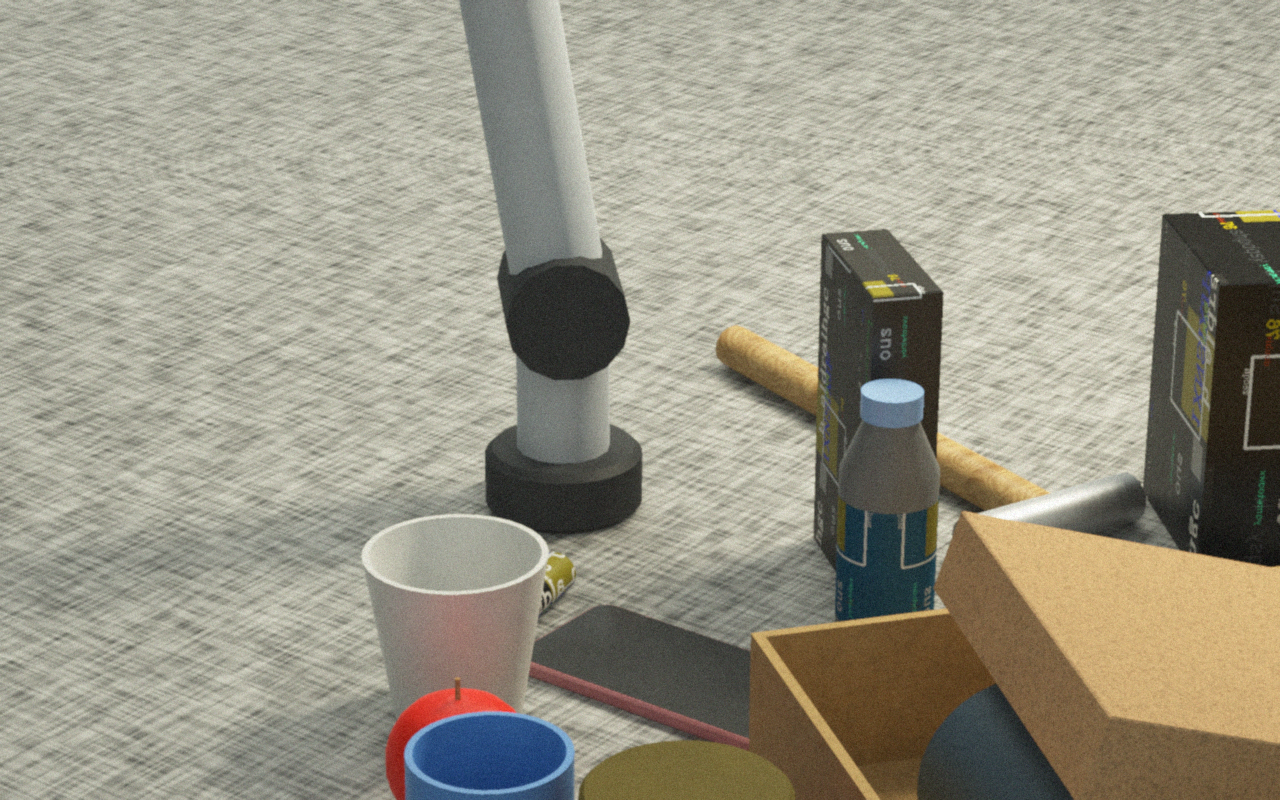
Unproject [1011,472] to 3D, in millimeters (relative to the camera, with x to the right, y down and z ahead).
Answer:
(199, 39, 1679)

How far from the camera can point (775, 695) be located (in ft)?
4.470

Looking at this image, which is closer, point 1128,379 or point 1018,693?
point 1018,693

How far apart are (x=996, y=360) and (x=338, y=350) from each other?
40.0 cm

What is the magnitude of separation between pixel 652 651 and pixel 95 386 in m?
0.484

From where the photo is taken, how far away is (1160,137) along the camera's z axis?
2.302m

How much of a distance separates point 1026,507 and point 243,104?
3.069 ft

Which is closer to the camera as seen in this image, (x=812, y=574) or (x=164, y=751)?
(x=164, y=751)

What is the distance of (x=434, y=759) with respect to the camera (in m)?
1.236

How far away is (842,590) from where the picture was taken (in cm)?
152.7

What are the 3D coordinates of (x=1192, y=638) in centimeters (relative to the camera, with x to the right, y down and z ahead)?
(22.7, 9.8, 128.8)

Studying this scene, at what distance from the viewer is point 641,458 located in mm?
1681

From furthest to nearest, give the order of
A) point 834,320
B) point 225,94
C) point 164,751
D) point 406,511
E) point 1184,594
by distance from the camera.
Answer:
point 225,94 → point 406,511 → point 834,320 → point 164,751 → point 1184,594

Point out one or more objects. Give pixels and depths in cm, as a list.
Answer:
- phone [651, 671]: 149.9 cm
- bottle [887, 508]: 149.6 cm

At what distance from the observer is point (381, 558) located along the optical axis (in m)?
1.467

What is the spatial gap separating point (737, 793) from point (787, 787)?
2.0 cm

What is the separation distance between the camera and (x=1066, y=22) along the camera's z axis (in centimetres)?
258.9

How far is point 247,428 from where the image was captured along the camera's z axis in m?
1.793
